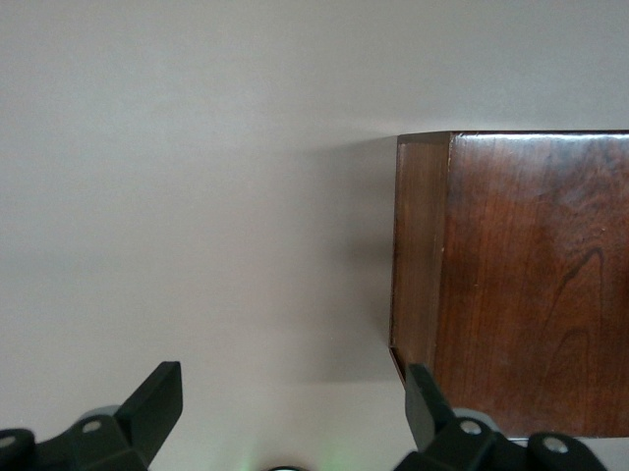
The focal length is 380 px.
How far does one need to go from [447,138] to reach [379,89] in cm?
21.9

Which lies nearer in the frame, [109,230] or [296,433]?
[109,230]

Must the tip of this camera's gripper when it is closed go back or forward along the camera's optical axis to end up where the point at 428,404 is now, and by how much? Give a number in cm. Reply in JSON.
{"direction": "back", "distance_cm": 4.5}

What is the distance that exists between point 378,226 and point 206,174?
27.0 cm

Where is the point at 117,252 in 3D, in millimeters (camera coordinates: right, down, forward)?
(-310, 20, 587)

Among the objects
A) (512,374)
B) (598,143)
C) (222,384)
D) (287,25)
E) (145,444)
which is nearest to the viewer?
(145,444)

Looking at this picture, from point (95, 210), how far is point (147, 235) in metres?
0.084

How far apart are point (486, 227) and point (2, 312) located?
721 mm

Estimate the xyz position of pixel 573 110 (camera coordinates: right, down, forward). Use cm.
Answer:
(37.6, -19.0, 55.4)

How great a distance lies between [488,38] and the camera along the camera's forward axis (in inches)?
20.78

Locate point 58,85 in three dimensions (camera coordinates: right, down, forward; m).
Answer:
(-0.361, -0.215, 0.526)

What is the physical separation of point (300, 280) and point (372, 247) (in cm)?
12.5

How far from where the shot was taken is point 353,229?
23.13 inches

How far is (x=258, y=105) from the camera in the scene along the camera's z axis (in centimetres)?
54.1

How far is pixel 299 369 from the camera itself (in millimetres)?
644

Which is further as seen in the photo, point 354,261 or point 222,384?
point 222,384

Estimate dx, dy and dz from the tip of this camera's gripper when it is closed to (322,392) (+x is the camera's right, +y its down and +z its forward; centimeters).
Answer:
(1.9, 20.3, 49.2)

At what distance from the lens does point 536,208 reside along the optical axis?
0.369 metres

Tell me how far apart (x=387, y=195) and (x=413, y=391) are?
0.460 meters

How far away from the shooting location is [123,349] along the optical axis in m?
0.627

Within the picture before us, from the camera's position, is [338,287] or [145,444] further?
[338,287]

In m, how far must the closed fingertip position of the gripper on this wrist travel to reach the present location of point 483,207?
0.282

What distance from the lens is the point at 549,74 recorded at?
541 mm

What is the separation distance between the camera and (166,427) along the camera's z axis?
134mm

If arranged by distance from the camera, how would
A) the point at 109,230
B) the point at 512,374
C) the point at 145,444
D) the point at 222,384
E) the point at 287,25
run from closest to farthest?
the point at 145,444 < the point at 512,374 < the point at 287,25 < the point at 109,230 < the point at 222,384

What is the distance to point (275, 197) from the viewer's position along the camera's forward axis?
57.3cm

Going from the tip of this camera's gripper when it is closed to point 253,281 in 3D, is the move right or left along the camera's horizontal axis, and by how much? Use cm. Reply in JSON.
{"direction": "left", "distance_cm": 9.2}
